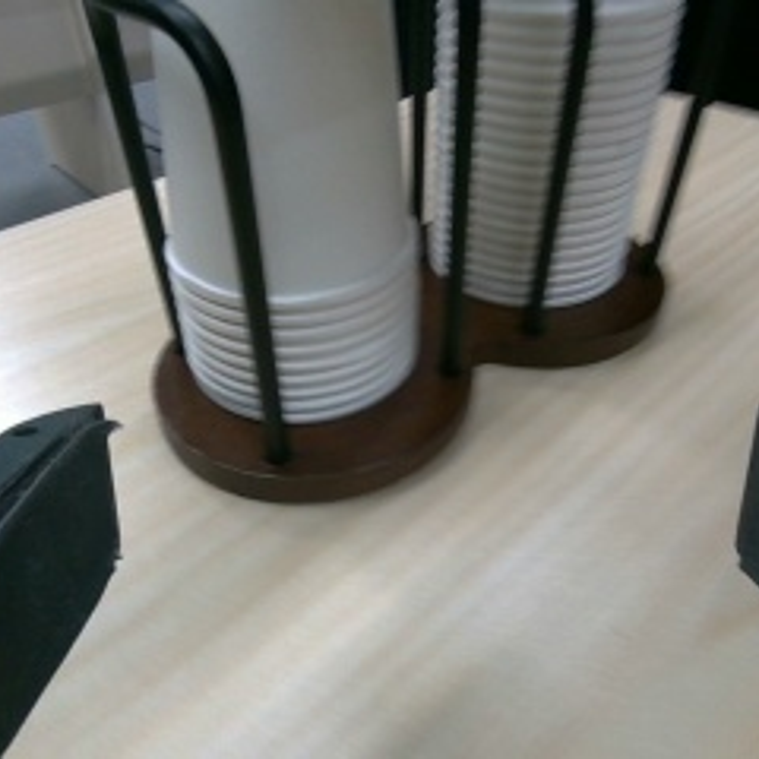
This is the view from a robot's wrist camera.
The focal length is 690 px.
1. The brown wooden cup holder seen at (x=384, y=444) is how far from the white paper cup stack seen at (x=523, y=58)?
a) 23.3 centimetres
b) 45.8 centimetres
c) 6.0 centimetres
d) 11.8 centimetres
d) 11.8 centimetres
